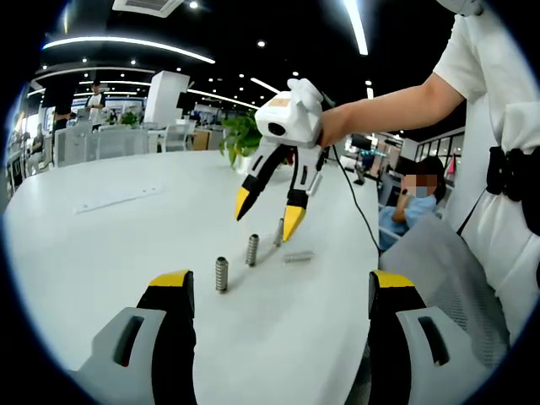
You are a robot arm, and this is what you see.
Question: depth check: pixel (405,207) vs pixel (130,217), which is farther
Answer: pixel (405,207)

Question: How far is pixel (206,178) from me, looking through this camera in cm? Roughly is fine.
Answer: 63

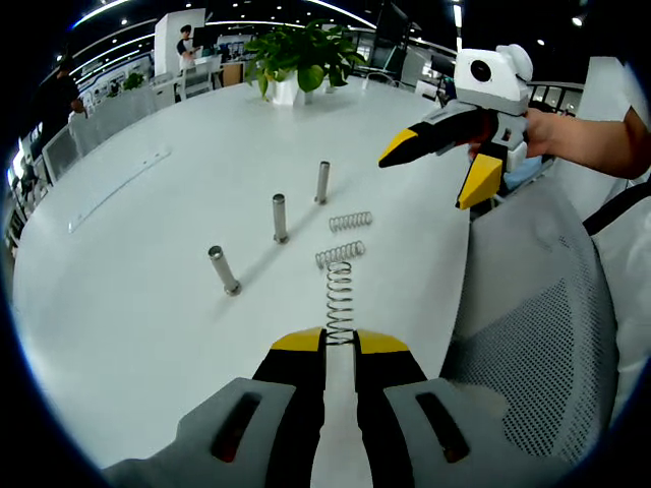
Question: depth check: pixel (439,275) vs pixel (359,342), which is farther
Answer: pixel (439,275)

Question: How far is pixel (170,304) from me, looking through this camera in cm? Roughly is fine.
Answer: 16

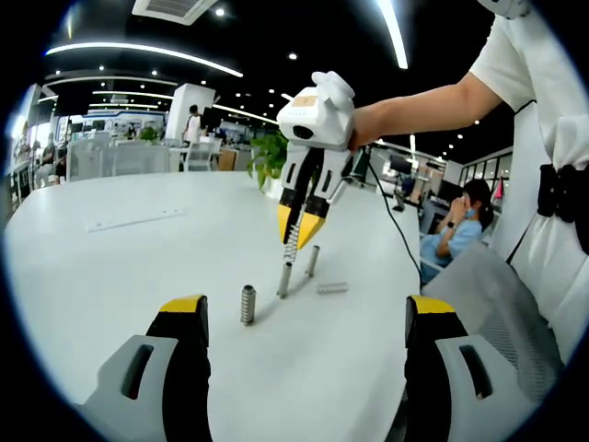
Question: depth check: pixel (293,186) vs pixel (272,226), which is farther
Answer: pixel (272,226)

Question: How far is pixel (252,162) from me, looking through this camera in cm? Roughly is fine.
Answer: 83

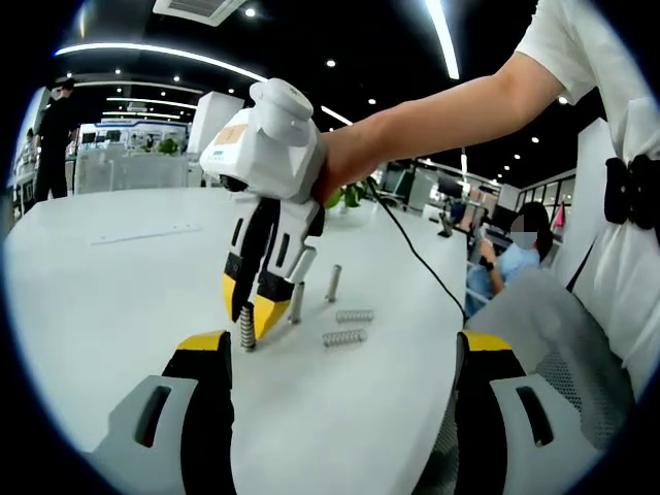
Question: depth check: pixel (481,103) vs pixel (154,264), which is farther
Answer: pixel (154,264)

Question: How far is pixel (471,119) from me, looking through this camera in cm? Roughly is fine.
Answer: 16

